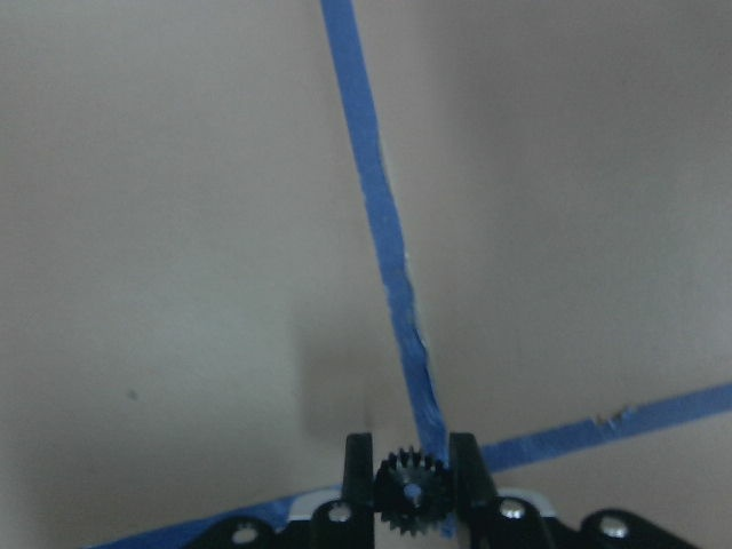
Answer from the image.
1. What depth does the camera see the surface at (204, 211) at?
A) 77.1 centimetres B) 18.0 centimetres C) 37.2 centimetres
B)
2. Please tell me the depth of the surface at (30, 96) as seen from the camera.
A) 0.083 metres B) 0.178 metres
B)
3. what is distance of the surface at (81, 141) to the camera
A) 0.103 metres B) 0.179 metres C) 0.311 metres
B)
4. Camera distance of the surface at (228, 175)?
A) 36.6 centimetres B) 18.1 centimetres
B)
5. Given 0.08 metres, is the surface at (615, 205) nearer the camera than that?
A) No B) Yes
A)
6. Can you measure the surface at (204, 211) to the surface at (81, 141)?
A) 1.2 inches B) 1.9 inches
B)
